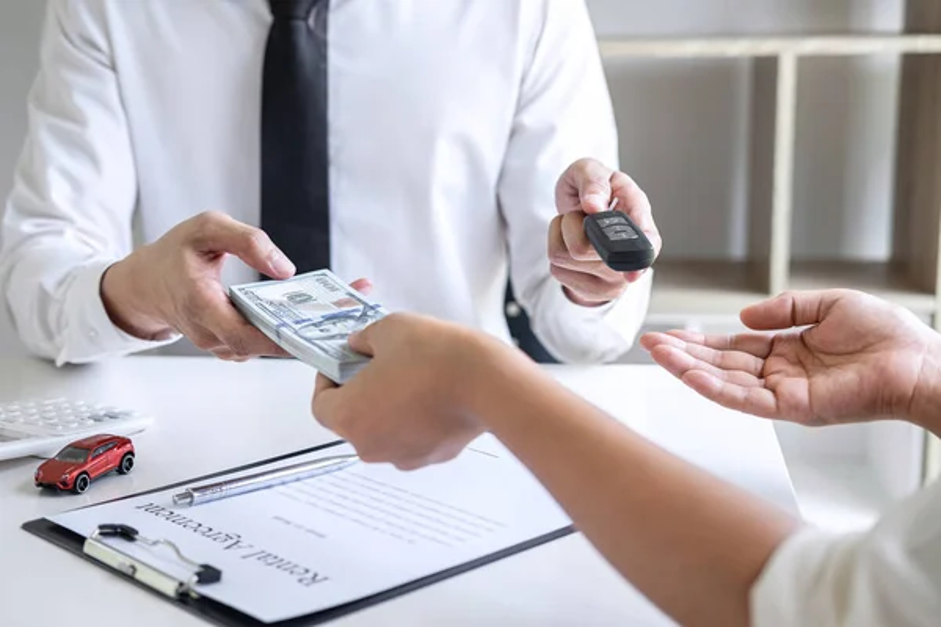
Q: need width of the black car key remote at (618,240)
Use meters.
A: 0.04 m or so.
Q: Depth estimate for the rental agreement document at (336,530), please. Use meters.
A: Roughly 1.27 m.
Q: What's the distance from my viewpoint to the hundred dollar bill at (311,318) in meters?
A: 1.37 m, roughly.
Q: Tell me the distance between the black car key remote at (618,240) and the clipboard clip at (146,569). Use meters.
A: approx 0.48 m
